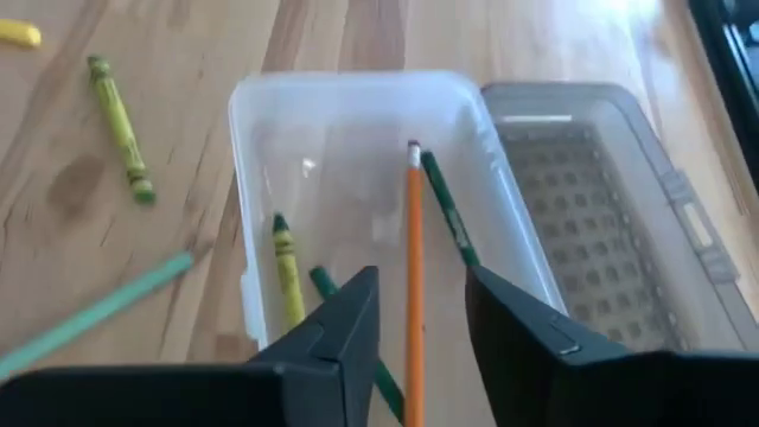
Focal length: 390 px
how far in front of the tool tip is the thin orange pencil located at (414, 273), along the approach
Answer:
0.077 m
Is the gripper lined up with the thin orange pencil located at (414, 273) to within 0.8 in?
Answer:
No
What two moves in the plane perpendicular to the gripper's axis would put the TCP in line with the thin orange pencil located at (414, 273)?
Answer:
0.003 m to the right, then 0.041 m down
